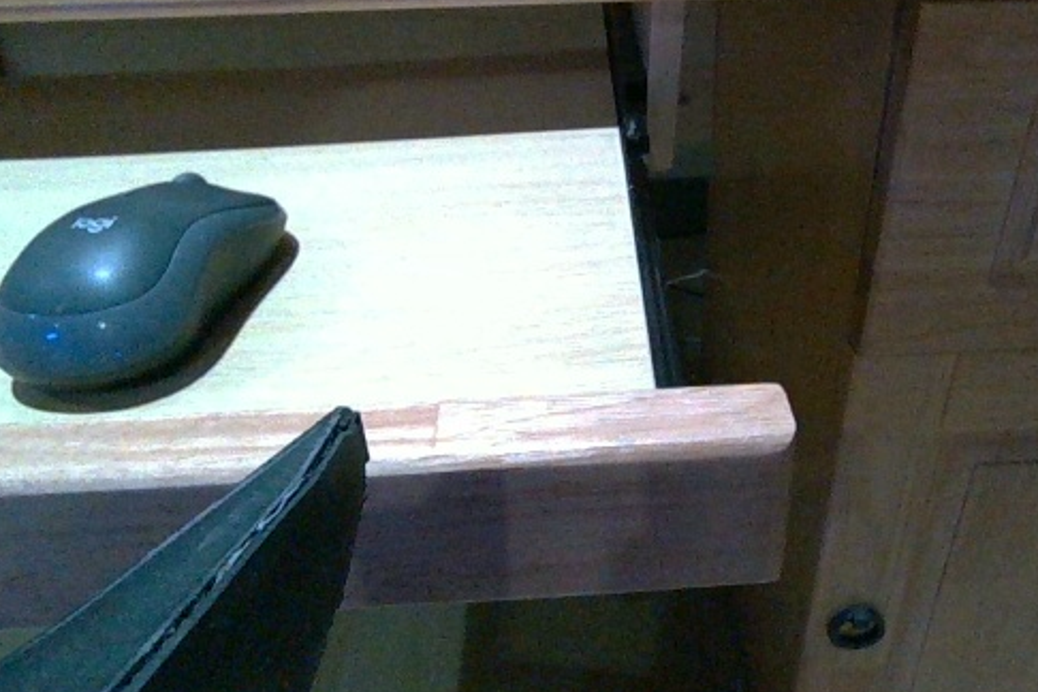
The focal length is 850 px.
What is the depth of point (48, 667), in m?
0.062
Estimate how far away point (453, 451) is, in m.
0.174
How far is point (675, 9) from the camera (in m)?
0.362
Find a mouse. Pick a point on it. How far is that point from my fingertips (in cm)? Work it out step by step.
Where the fingertips would meet: at (701, 442), depth ~ 10.0 cm
Mouse: at (118, 285), depth ~ 21.4 cm
Ahead = object depth - fingertip depth = 21.4 - 10.0 = 11.4 cm
Right of the fingertips ~ -13.9 cm
Down from the fingertips ~ -1.4 cm
Distance = sqrt(ahead**2 + right**2 + down**2) = sqrt(11.4**2 + (-13.9)**2 + (-1.4)**2) = 18.0 cm
